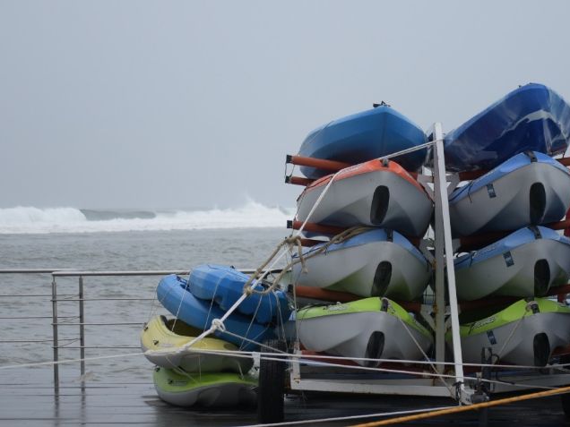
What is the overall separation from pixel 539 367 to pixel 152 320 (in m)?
4.07

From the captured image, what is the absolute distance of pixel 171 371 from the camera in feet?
43.9

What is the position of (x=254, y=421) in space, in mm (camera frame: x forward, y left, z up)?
(11814, 197, -1324)

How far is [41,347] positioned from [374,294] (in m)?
11.5

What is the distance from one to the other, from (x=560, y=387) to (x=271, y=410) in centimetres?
198

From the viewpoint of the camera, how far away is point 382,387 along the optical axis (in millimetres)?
11075

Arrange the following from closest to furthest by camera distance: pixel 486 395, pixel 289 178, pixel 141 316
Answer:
1. pixel 486 395
2. pixel 289 178
3. pixel 141 316

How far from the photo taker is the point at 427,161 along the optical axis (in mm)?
13823

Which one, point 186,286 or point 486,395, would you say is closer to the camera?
point 486,395

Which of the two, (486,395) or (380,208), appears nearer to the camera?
(486,395)

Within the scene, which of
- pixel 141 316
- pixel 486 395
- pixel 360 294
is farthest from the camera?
pixel 141 316

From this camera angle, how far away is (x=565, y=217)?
13.8 meters

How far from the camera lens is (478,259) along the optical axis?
12.3m

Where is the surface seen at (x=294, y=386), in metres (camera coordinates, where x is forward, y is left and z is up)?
(11.22, -0.06, -1.05)

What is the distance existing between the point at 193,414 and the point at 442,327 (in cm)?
196

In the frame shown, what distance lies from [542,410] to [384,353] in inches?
81.2

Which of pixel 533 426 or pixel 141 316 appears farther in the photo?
pixel 141 316

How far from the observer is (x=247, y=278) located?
520 inches

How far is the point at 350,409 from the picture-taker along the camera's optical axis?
1288 centimetres

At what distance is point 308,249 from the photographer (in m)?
13.1

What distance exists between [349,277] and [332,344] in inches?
29.4

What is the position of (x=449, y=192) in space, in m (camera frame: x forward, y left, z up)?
(13.73, -1.22, 0.15)

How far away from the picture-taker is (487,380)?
1059cm
